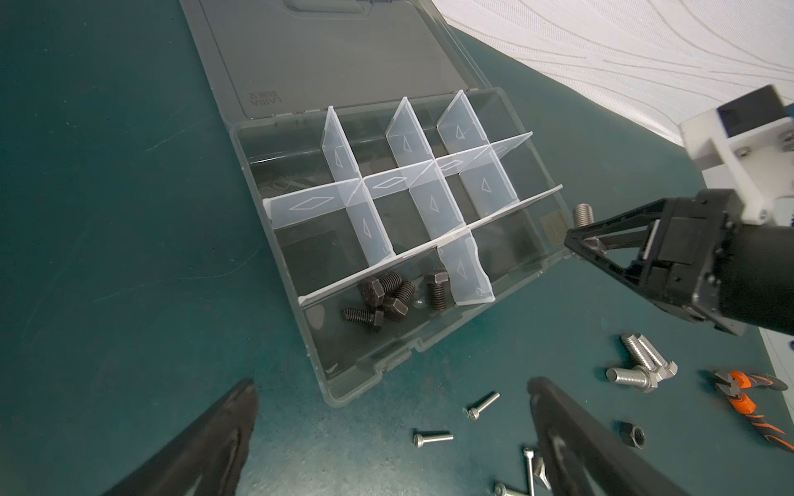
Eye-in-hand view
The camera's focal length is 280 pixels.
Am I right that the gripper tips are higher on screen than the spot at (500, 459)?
yes

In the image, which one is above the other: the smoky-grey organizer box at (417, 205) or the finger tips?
the smoky-grey organizer box at (417, 205)

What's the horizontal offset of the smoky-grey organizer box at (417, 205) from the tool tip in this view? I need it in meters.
right 0.028 meters

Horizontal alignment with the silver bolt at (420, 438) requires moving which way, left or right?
right

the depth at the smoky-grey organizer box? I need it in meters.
0.287 meters

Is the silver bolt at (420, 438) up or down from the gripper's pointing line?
down

